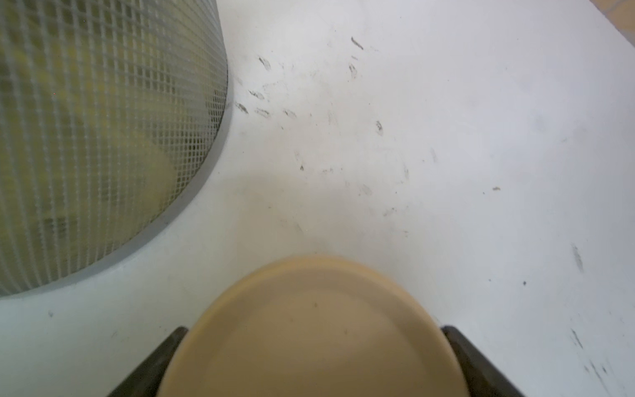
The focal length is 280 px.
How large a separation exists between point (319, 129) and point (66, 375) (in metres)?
0.174

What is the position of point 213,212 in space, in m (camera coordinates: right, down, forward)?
(-0.059, 0.007, 0.158)

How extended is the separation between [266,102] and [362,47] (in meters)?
0.085

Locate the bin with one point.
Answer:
(47, 108)

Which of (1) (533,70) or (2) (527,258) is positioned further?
(1) (533,70)

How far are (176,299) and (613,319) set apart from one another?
246mm

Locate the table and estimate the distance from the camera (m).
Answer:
(457, 130), 0.191 m

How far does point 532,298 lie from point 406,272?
0.076 m

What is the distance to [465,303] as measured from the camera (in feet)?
0.523

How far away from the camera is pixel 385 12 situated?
0.216 metres

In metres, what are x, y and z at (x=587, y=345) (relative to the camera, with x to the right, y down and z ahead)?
(0.151, 0.077, 0.160)

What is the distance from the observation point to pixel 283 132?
0.177 m

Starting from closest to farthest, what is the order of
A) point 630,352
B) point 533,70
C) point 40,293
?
1. point 40,293
2. point 630,352
3. point 533,70

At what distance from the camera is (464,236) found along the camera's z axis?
0.170 m

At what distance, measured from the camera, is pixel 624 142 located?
20.4cm

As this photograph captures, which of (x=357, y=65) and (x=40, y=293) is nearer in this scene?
(x=40, y=293)

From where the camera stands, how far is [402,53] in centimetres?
20.6

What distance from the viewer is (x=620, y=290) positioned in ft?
0.562

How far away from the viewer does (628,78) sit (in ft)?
0.734
